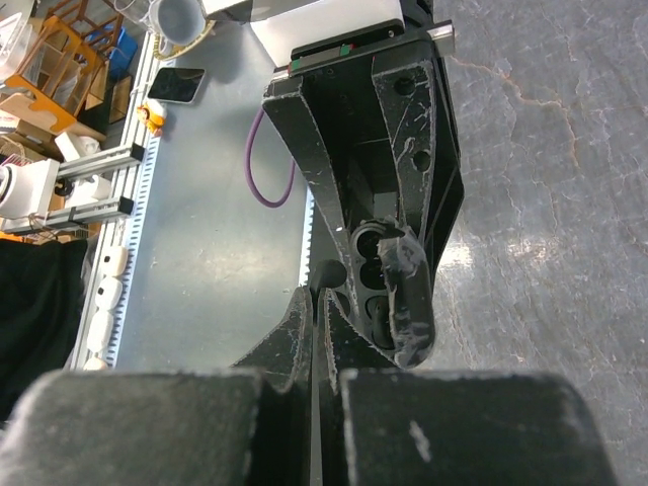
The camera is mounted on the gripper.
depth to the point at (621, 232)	35.9 cm
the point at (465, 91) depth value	47.0 cm
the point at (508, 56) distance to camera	45.5 cm
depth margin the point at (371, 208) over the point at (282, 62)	3.8 cm
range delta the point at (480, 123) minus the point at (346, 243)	25.9 cm
